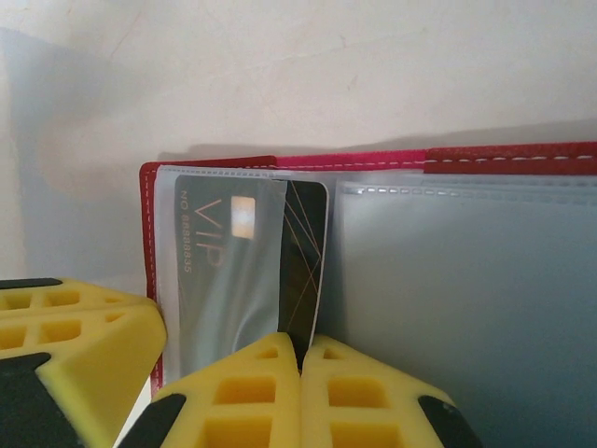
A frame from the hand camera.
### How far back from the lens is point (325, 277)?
It's about 9.3 cm away.

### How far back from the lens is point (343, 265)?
It's about 9.1 cm away.

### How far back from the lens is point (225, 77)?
It's about 11.3 cm away.

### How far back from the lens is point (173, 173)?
It's about 11.4 cm away.

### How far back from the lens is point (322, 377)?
It's about 7.0 cm away.

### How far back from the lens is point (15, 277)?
It's about 24.3 cm away.

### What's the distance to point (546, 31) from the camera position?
I'd estimate 6.5 cm.

